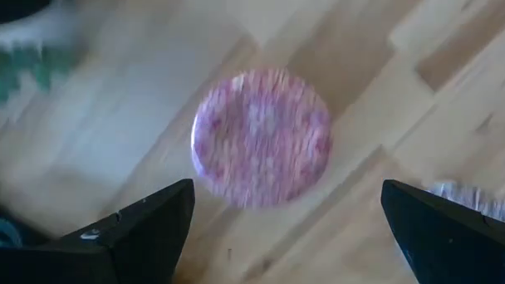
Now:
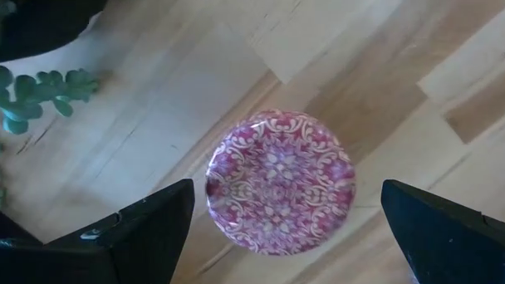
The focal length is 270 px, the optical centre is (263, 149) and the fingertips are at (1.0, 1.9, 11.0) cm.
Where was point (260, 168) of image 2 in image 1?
[243, 122]
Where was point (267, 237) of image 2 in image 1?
[254, 189]
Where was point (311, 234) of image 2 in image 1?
[296, 181]
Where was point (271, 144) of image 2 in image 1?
[251, 96]
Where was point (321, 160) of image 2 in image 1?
[299, 109]
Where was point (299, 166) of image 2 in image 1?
[279, 116]
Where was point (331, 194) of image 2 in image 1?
[311, 142]
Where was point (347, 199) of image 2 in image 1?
[327, 147]
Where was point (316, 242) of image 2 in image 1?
[301, 188]
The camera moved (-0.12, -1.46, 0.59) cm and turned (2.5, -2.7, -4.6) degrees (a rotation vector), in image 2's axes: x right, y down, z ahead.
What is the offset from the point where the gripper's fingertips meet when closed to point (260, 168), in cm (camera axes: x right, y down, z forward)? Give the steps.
Match in image 1: (243, 122)
Lens distortion: small
Without the rotation = (243, 122) rotated by (-2.5, 2.7, 4.6) degrees = (258, 133)
Parallax in y = 133 − 168 = -35 px
Pixels from centre = 133 − 149 = -16 px
Depth = (focal length × move down − pixels from centre × move ahead) / parallax = (270 × (-1.46) − (-16) × 0.59) / (-35) = (-394.2 − (-9.44)) / (-35) = -384.76 / (-35) = 11.0 cm
Right of the camera = (x − centre x) × depth / focal length = (260 − 263) × 11.0 / 270 = -0.1 cm
Down from the camera = (y − centre y) × depth / focal length = (168 − 149) × 11.0 / 270 = 0.8 cm
From the fingertips = (right, down, depth) − fingertips = (-0.1, 0.8, 11.0) − (1.0, 1.9, 11.0) = (-1.1, -1.1, 0.0) cm
Between the fingers? maybe
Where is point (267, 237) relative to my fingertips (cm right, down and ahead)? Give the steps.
Match in image 1: (254, 189)
Lens distortion: small
Without the rotation = (254, 189) rotated by (-2.5, 2.7, 4.6) degrees = (263, 201)
Parallax in y = 201 − 237 = -36 px
Pixels from centre = 201 − 149 = 52 px
Depth = (focal length × move down − pixels from centre × move ahead) / parallax = (270 × (-1.46) − 52 × 0.59) / (-36) = (-394.2 − 30.68) / (-36) = -424.88 / (-36) = 11.8 cm
Right of the camera = (x − centre x) × depth / focal length = (267 − 263) × 11.8 / 270 = 0.2 cm
Down from the camera = (y − centre y) × depth / focal length = (237 − 149) × 11.8 / 270 = 3.8 cm
From the fingertips = (right, down, depth) − fingertips = (0.2, 3.8, 11.8) − (1.0, 1.9, 11.0) = (-0.8, 1.9, 0.8) cm
Between the fingers? no
